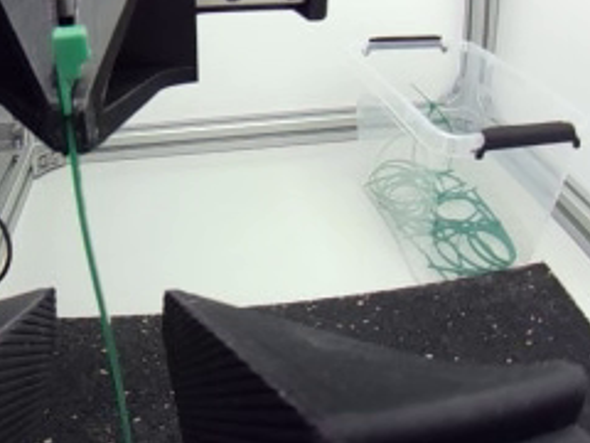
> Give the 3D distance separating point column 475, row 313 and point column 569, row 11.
Approx. 41.2 cm.
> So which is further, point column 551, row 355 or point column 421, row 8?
Point column 421, row 8.
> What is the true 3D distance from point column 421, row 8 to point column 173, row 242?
Approx. 51.5 cm.
